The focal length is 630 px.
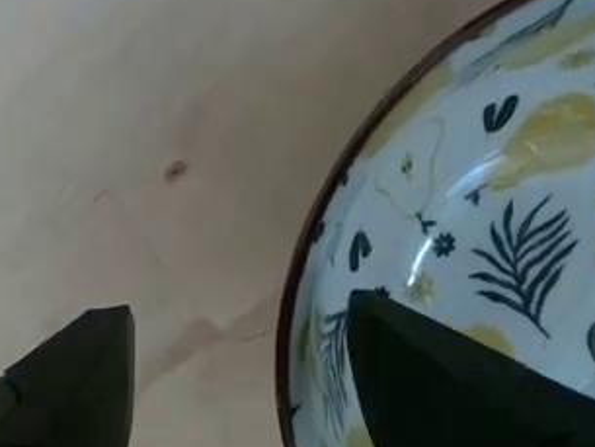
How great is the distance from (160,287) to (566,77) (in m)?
0.09

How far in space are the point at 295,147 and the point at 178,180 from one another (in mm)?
28

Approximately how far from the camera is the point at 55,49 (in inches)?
5.07

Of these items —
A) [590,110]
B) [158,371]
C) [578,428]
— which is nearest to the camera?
[578,428]

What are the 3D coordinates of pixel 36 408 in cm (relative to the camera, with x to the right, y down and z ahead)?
(-2.7, 2.0, 6.3)

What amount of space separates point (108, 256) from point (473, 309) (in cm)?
7.9

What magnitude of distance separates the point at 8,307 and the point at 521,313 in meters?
0.11

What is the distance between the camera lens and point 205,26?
0.14 meters

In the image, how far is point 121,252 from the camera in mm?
143

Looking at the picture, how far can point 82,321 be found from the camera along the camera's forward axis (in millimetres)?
91

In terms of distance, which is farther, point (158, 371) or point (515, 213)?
point (158, 371)

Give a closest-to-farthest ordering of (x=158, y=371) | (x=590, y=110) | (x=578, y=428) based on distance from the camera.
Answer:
(x=578, y=428) < (x=590, y=110) < (x=158, y=371)

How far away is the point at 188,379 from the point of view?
0.15m

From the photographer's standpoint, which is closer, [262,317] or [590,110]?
[590,110]

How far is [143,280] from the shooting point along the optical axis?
0.477 feet

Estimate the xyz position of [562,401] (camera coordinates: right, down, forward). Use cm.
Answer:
(2.7, 1.9, 7.3)

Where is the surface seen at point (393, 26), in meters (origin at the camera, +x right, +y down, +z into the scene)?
(0.020, -0.044, 0.144)

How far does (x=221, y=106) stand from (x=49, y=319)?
2.52 inches

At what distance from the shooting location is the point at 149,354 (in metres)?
0.15

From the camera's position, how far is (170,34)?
13.4cm

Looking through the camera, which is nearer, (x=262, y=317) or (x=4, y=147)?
(x=4, y=147)

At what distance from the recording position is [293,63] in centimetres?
14.2
